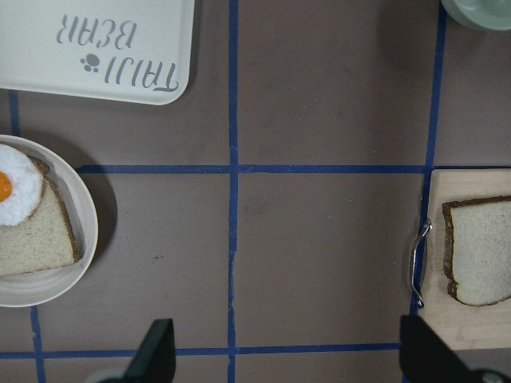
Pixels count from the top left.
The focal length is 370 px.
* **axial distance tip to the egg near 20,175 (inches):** 9.7
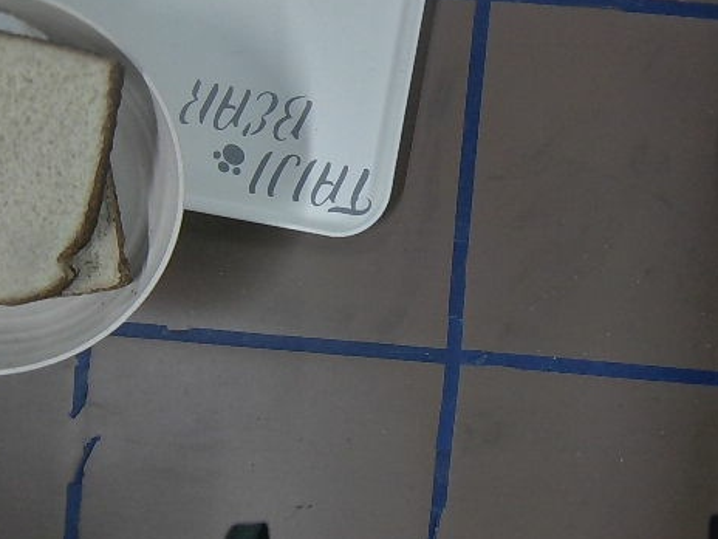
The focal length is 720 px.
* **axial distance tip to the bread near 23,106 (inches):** 7.7
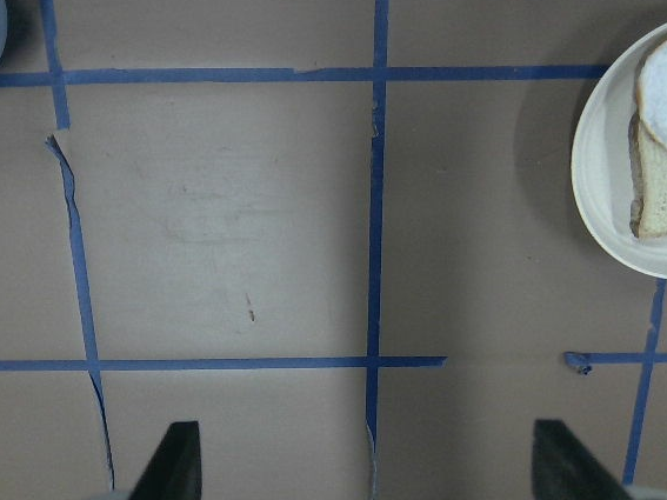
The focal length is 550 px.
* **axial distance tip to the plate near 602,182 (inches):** 10.6
